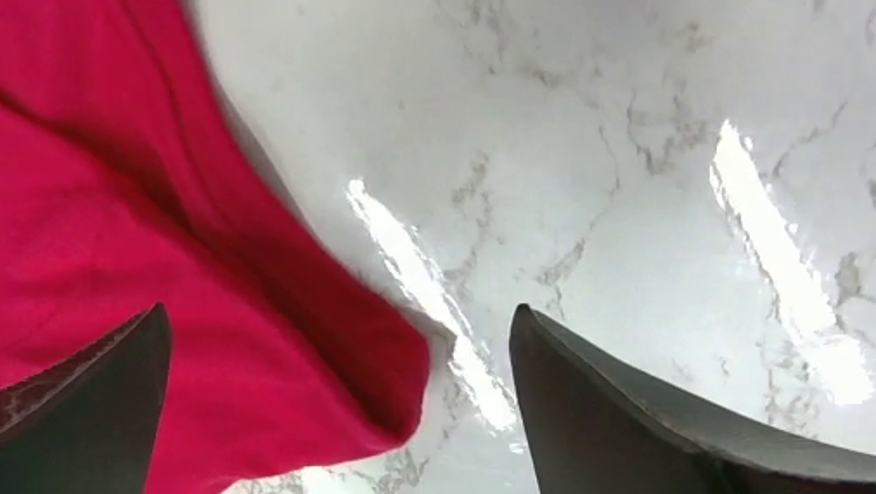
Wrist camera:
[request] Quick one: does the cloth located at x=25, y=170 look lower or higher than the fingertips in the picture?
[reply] higher
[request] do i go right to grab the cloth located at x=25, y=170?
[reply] no
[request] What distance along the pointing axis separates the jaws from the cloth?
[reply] 9.1 cm
